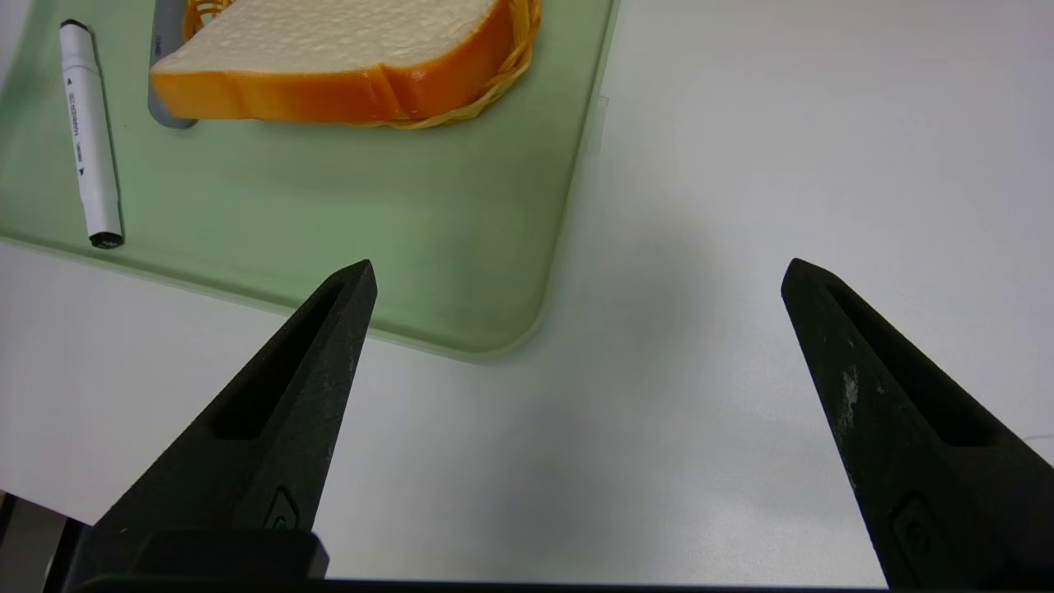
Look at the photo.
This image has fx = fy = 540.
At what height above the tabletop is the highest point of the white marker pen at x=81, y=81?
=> 0.6 inches
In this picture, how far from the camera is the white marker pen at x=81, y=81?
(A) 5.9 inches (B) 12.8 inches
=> (B) 12.8 inches
